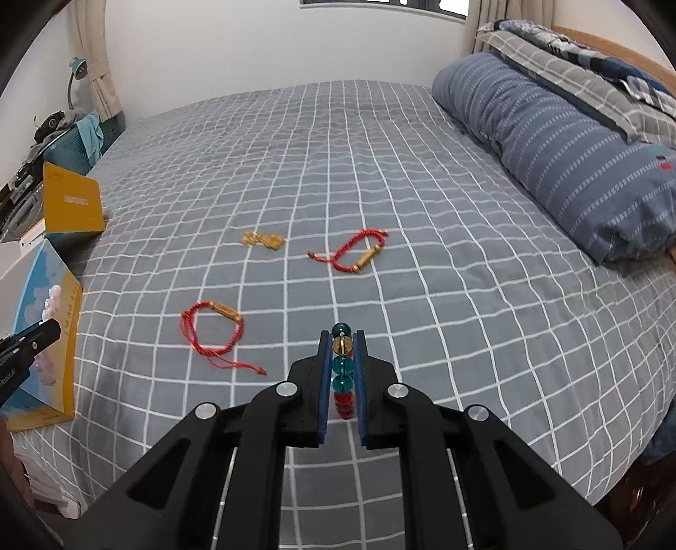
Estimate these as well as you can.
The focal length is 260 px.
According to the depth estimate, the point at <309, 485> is 148 millimeters from the camera.
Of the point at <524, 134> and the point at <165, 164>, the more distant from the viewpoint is the point at <165, 164>.
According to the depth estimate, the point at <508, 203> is 386 millimeters from the camera.
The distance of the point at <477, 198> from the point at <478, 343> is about 280 millimeters.
